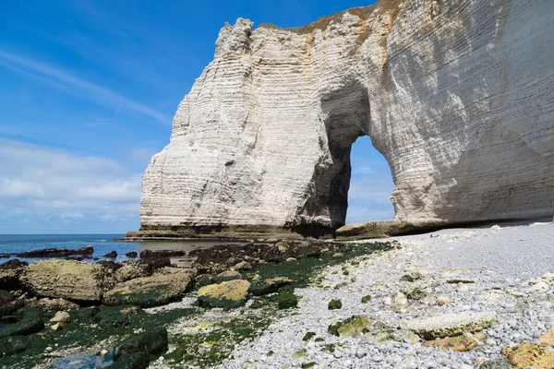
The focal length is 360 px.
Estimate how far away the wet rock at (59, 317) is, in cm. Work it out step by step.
Edges: (50, 319), (69, 318)
True span ≈ 31.0 cm
Apparent span = √((69 − 50)² + (319 − 318)²) = 19 px
Depth = focal length × true span / apparent span = 360 × 31.0 / 19 = 587.4 cm
